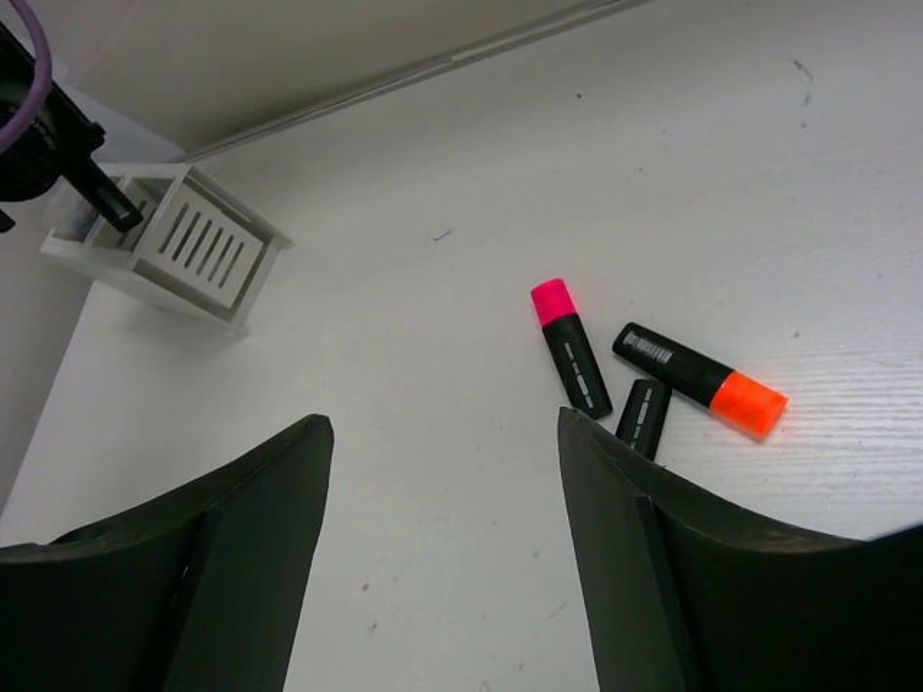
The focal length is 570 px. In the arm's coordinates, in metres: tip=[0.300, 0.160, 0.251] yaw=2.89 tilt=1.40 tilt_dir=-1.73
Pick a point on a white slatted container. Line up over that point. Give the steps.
White slatted container: at (199, 253)
Going straight down, the gripper lands at: (642, 551)
Gap right in the picture ~ -0.333 m
Gap up in the picture ~ 0.273 m
Picture right, in the arm's axes = (cos(yaw), sin(yaw)) = (cos(2.89), sin(2.89)) = (-0.969, 0.249)
Picture up, in the arm's axes = (-sin(yaw), cos(yaw)) = (-0.249, -0.969)
Move = gap right * picture right + gap up * picture up = -0.333 * (-0.969, 0.249) + 0.273 * (-0.249, -0.969) = (0.255, -0.347) m
Target = tip + move = (0.300, 0.160) + (0.255, -0.347) = (0.555, -0.187) m
Length of the move = sqrt(0.255**2 + (-0.347)**2) = 0.431 m
Already lined up (within 0.02 m)? 0.431 >= 0.02, so no
